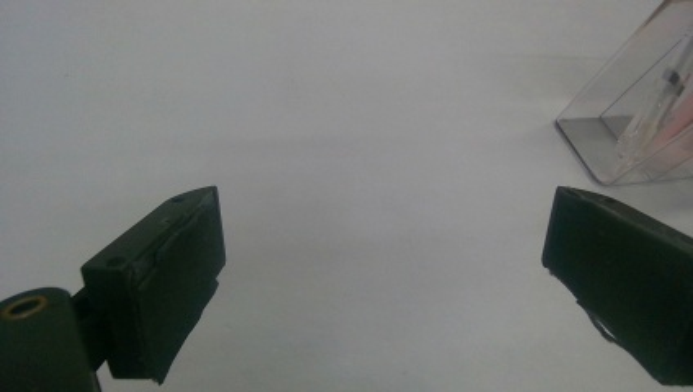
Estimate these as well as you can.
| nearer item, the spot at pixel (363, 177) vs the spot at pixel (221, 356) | spot at pixel (221, 356) |
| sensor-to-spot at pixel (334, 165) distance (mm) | 193 |
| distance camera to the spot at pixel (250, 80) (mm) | 218 |
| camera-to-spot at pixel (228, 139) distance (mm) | 190 |
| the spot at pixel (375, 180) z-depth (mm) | 193 |
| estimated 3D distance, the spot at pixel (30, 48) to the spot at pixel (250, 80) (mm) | 123 |
